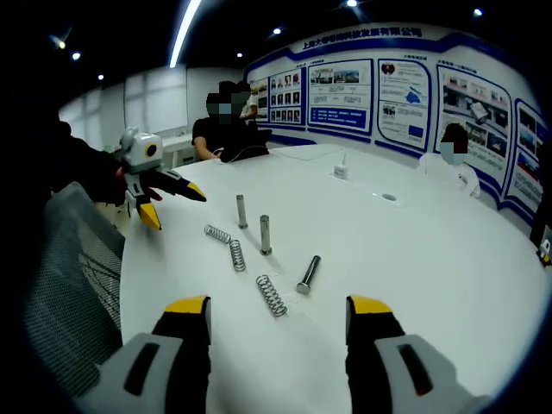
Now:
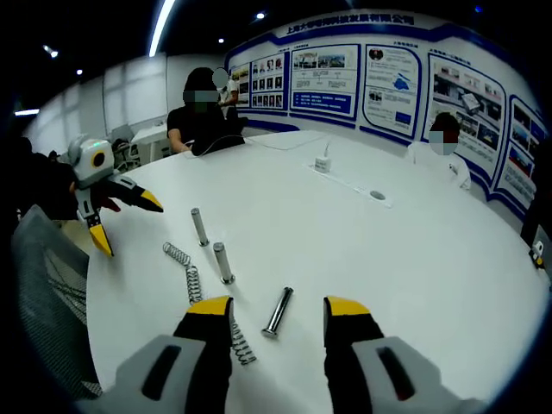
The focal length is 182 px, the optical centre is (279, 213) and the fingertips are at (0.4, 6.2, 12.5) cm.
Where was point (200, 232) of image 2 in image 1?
[241, 216]
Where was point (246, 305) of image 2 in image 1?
[281, 270]
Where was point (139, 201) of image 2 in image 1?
[184, 191]
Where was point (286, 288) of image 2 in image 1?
[316, 256]
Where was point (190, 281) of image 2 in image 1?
[234, 250]
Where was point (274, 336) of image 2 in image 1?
[307, 291]
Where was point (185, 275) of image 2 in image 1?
[227, 249]
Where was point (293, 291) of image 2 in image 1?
[321, 260]
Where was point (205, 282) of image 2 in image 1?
[245, 254]
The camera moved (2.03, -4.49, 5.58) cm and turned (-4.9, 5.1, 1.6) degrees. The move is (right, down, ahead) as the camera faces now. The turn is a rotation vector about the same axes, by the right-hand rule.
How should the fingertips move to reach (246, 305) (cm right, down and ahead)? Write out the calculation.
In image 1: (281, 270)
Lens distortion: too large to triangulate
Depth by eye ≈ 17.3 cm
Right of the camera ≈ -3.5 cm
Down from the camera ≈ 9.8 cm
From the fingertips = (right, down, depth) - fingertips = (-3.5, 9.8, 17.3) - (0.4, 6.2, 12.5) = (-3.9, 3.6, 4.8) cm
Would the fingertips close on that exact spot? no
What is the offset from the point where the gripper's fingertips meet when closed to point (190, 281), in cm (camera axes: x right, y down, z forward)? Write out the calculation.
In image 1: (234, 250)
Lens distortion: too large to triangulate
Depth by eye ≈ 18.4 cm
Right of the camera ≈ -10.4 cm
Down from the camera ≈ 8.0 cm
From the fingertips = (right, down, depth) - fingertips = (-10.4, 8.0, 18.4) - (0.4, 6.2, 12.5) = (-10.8, 1.8, 5.9) cm
Would the fingertips close on that exact spot? no
